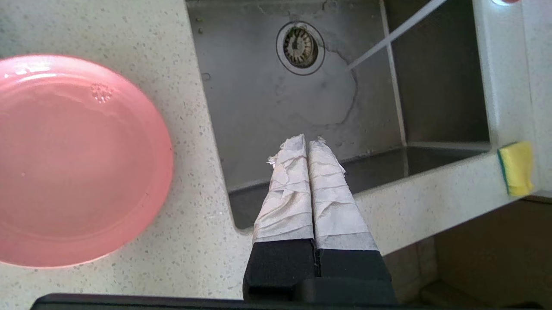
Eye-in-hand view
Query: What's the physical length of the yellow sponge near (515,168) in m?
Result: About 0.099 m
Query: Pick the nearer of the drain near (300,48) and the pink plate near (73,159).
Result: The pink plate
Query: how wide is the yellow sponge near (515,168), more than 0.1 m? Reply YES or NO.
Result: NO
